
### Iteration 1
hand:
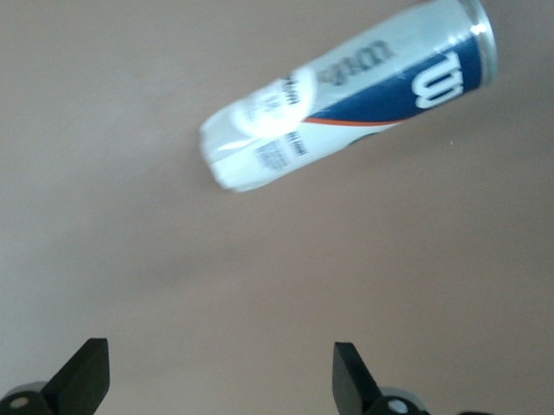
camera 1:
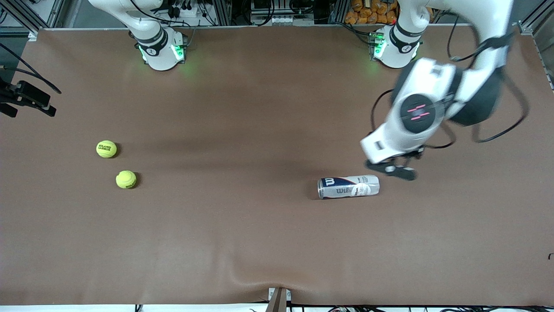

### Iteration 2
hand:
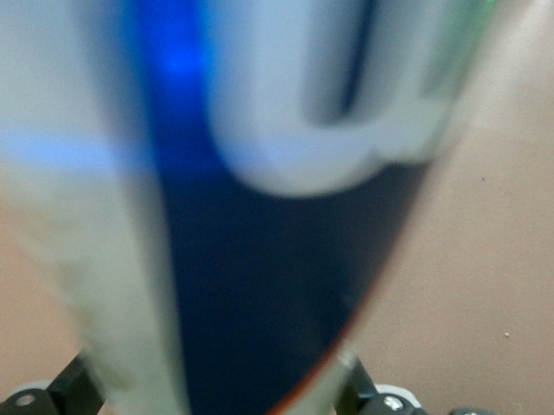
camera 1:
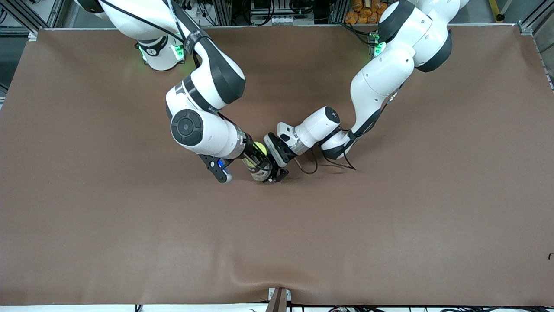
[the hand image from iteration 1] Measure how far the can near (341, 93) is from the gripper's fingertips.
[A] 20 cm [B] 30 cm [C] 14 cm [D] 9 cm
A
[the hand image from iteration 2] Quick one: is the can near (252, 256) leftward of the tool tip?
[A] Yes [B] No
B
